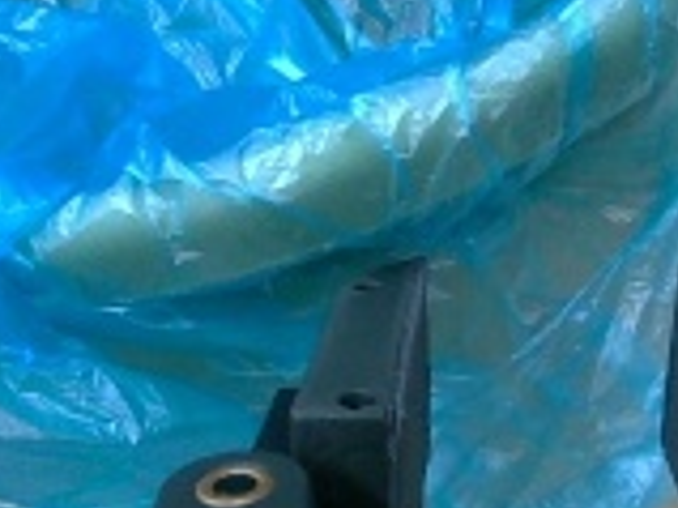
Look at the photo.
1. Need depth of the round grey-green bin located at (454,143) from the camera. Give it in millimetres. No need to be exact. Tell me briefly.
Somewhere near 91 millimeters.
2. distance from the round grey-green bin located at (454,143) to pixel (292,232), in millimetres? No need to be exact. Answer in a sentence.
I get 18 millimeters.
3. What's the straight distance from pixel (518,347) over to pixel (275,219), in millimetres? No need to be exact. Answer in a sentence.
It's about 43 millimeters.
4. What's the distance to pixel (518,347) from the camera position, in millimetres? No need to be exact. Tell me briefly.
About 119 millimeters from the camera.
5. Depth to pixel (411,249), please. Give it in millimetres. No need to be exact. Tell me briefly.
Estimated at 102 millimeters.
6. What distance separates pixel (275,219) from the camera, in millimetres? No need to be exact. Tell me briefly.
Depth: 93 millimeters.
7. How far from the camera would you say pixel (283,313) is, in millimetres? No need to be exact. Tell me briefly.
Roughly 104 millimeters from the viewpoint.
